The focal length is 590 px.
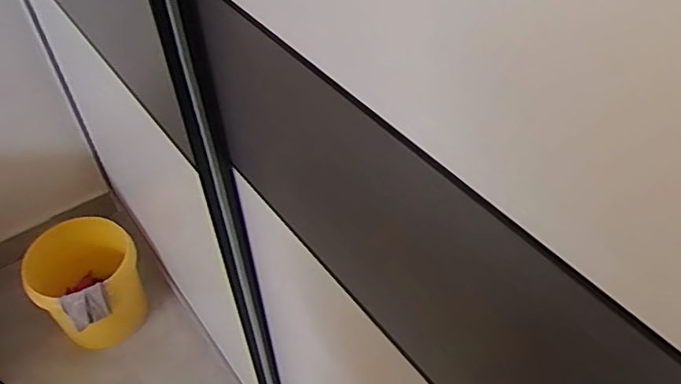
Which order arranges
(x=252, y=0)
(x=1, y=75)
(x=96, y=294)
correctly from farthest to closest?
1. (x=96, y=294)
2. (x=1, y=75)
3. (x=252, y=0)

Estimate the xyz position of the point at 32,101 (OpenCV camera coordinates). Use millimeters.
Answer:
(-586, -171, 1126)

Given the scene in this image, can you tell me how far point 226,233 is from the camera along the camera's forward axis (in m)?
0.838

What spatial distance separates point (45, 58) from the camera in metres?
1.001

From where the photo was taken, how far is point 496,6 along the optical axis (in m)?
0.831

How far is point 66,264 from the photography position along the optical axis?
1.365 meters

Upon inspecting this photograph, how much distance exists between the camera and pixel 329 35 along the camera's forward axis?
2.518ft

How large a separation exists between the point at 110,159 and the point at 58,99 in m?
0.212

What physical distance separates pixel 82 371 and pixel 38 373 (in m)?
0.112

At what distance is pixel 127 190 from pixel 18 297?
1.369ft

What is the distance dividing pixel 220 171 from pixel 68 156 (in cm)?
78.4

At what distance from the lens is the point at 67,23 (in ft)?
2.906

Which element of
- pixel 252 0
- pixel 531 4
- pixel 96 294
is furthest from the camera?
pixel 96 294

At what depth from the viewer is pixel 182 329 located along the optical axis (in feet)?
4.870

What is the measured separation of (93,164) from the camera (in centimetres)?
141.5

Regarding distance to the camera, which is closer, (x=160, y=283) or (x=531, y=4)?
(x=531, y=4)

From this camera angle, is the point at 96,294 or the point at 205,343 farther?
the point at 205,343

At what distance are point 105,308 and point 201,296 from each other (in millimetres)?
255

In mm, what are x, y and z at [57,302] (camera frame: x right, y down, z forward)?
(-606, 236, 1263)

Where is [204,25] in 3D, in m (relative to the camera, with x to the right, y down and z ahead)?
(-0.139, -0.171, 0.608)

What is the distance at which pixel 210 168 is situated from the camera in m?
0.730

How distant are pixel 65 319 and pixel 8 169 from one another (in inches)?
14.46
